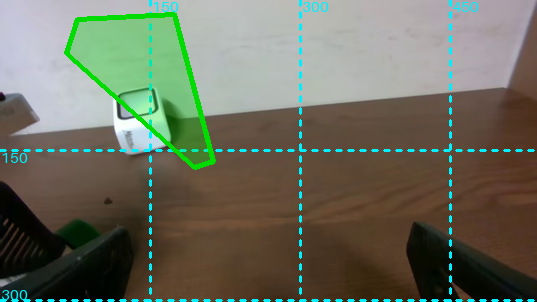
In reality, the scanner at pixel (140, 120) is 8.5 cm wide.
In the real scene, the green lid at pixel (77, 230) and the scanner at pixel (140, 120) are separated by 25.2 cm, point to point.
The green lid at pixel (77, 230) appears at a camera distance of 25.4 cm.
